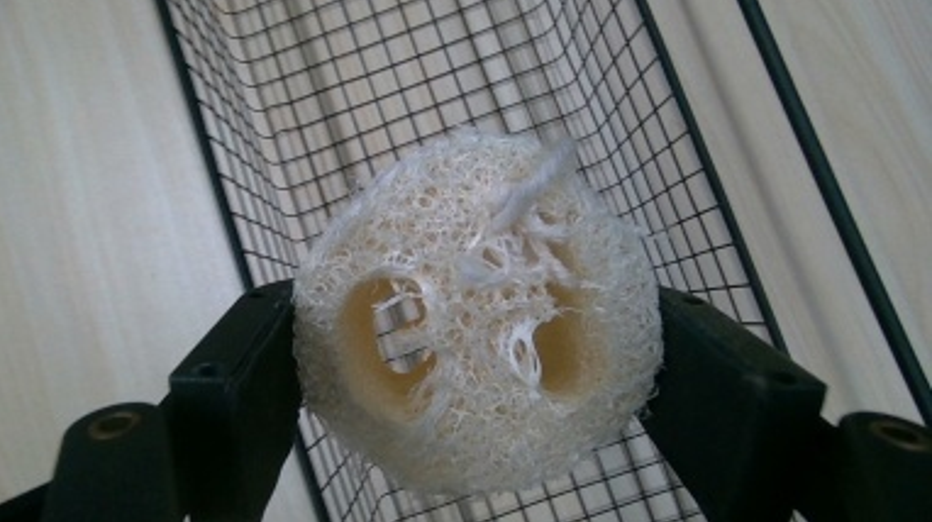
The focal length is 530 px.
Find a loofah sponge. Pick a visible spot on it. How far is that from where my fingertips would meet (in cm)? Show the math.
Where the fingertips would meet: at (455, 306), depth: about 11.2 cm
Loofah sponge: at (481, 340), depth: about 7.4 cm
Ahead = object depth - fingertip depth = 7.4 - 11.2 = -3.8 cm
Right of the fingertips: about 0.1 cm
Down from the fingertips: about 0.3 cm
Total distance = sqrt(ahead^2 + right^2 + down^2) = sqrt((-3.8)^2 + 0.1^2 + 0.3^2) = 3.8 cm
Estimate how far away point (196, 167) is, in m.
0.25
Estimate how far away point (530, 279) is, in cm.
7.3
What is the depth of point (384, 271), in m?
0.07
